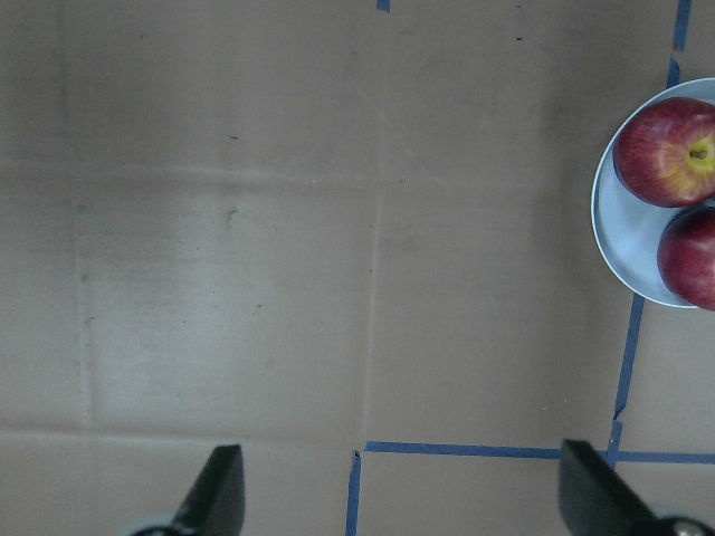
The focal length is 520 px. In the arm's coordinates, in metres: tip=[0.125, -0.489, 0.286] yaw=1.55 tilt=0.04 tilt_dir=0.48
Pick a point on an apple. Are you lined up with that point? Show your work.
Apple: pixel (664, 151)
Spot straight below the gripper: (370, 292)
Error right in the image ≈ 0.202 m
Error up in the image ≈ 0.106 m
Image right, in the arm's axes = (cos(yaw), sin(yaw)) = (cos(1.55), sin(1.55)) = (0.021, 1.000)
Image up, in the arm's axes = (-sin(yaw), cos(yaw)) = (-1.000, 0.021)
Move = error right × image right + error up × image up = 0.202 × (0.021, 1.000) + 0.106 × (-1.000, 0.021) = (-0.102, 0.204) m
New position = tip + move = (0.125, -0.489) + (-0.102, 0.204) = (0.023, -0.285) m
Length of the move = √((-0.102)² + 0.204²) = 0.228 m
Lined up (within 0.02 m)? 0.228 ≥ 0.02, so no
